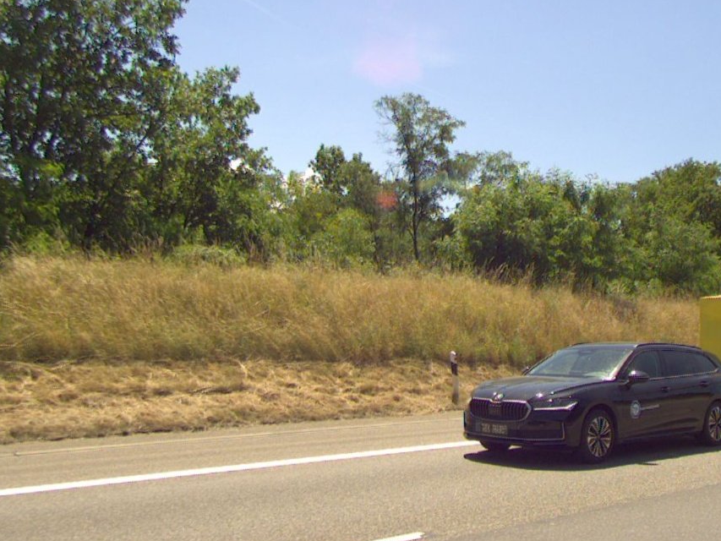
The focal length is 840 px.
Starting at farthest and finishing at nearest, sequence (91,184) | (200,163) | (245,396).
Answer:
(200,163) > (91,184) > (245,396)

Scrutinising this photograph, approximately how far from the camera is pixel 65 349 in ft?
47.5

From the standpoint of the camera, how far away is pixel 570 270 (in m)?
28.8

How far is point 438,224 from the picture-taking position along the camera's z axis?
36.5m

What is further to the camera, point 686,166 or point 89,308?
point 686,166

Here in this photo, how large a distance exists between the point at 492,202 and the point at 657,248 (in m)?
11.4

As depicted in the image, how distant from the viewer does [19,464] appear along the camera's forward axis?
9925 millimetres

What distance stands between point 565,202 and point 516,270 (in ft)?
15.7

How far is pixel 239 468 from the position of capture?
945cm

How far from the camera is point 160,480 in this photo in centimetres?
868

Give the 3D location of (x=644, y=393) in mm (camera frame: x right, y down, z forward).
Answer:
(3617, 1503, 10518)

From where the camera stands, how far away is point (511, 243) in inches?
1058

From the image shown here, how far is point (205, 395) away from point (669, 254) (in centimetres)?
2319

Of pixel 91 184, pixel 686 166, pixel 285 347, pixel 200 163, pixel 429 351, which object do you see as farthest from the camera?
pixel 686 166

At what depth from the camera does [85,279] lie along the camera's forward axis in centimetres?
1610

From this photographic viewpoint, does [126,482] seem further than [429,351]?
No

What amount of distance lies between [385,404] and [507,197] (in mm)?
12946

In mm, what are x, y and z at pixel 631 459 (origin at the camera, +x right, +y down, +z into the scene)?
(3275, 2190, 9882)

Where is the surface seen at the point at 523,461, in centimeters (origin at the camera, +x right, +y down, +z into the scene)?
(194, 218, 977)

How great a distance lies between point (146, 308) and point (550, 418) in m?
8.72

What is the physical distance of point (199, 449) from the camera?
1112 centimetres

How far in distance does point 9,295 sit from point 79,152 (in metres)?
9.03

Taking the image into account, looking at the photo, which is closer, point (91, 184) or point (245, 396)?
point (245, 396)
